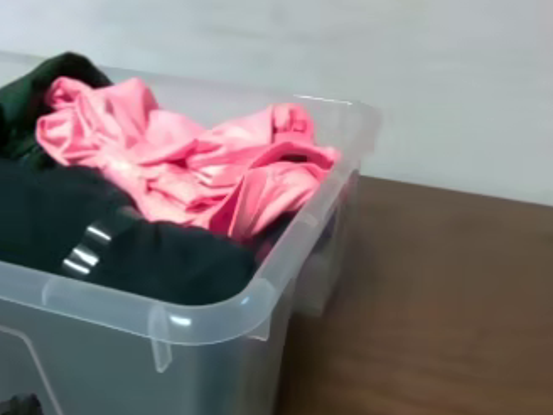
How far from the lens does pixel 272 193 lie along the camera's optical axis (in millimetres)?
312

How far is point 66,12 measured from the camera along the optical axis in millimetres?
670

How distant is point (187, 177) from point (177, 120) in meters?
0.06

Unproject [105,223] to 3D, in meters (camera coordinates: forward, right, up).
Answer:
(0.267, -0.081, -0.008)

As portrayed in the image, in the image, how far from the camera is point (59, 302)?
0.20 meters

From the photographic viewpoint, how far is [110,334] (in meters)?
0.20

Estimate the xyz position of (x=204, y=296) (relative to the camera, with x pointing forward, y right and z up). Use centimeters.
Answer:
(24.1, -3.1, -3.9)

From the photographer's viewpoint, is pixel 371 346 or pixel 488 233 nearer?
pixel 371 346

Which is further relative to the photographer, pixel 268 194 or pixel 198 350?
pixel 268 194

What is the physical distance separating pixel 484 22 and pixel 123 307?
0.48 m

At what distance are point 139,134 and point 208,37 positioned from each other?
1.015 feet

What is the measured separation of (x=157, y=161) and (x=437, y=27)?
13.63 inches

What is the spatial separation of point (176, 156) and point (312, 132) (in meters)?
0.10

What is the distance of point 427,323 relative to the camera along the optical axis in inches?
15.57

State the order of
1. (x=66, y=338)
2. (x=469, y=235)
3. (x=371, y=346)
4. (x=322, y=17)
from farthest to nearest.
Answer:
(x=322, y=17), (x=469, y=235), (x=371, y=346), (x=66, y=338)

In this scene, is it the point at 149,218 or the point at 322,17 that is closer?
the point at 149,218

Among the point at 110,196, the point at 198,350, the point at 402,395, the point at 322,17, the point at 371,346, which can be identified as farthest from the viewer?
the point at 322,17

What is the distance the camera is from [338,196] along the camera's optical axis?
284 millimetres

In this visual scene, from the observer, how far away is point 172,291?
0.799ft

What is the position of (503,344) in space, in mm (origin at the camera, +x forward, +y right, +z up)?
(375, 162, -98)

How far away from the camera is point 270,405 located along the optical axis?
301 mm

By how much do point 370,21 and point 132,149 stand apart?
327mm

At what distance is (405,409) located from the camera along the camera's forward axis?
0.32 meters
